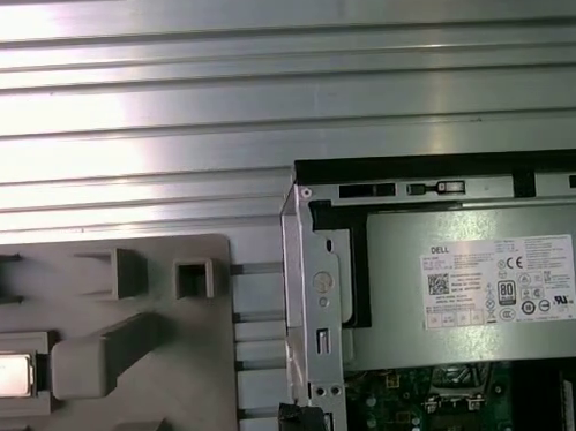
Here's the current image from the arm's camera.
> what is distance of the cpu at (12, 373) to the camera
340 millimetres
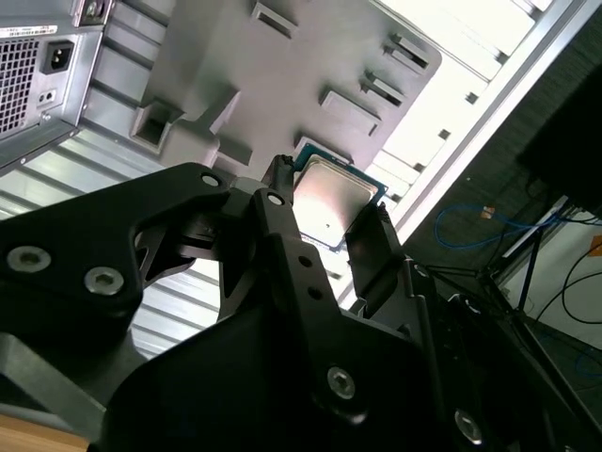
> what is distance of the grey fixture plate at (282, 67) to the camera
324 millimetres
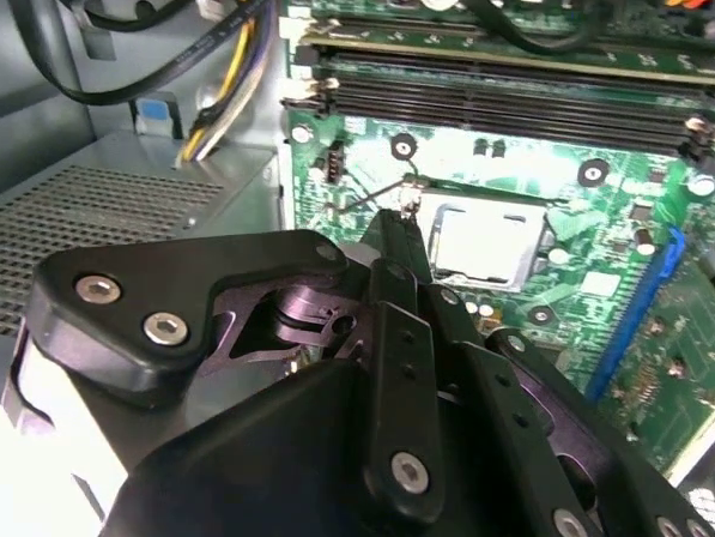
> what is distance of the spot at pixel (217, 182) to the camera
193 millimetres
